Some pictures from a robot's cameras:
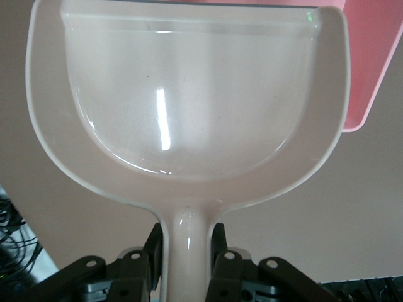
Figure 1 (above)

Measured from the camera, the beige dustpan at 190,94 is 208mm away.
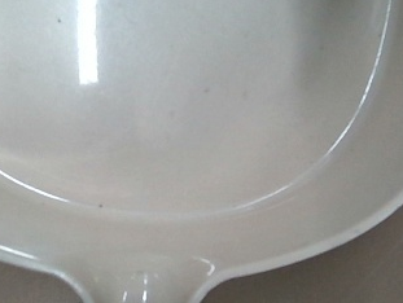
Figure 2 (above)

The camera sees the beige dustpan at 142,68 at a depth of 210mm.
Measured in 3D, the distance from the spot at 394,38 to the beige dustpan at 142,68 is 106mm.
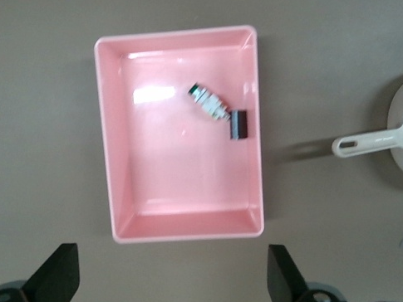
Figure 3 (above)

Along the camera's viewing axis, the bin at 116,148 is 526mm out.
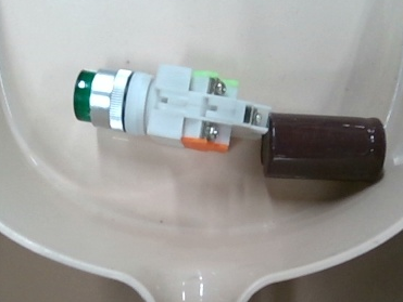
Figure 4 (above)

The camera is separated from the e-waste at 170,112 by 200mm.
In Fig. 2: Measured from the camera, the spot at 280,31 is 214mm away.
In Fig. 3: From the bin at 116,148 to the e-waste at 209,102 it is 174mm.
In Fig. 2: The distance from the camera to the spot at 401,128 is 194mm.
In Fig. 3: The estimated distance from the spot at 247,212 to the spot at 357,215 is 212mm.
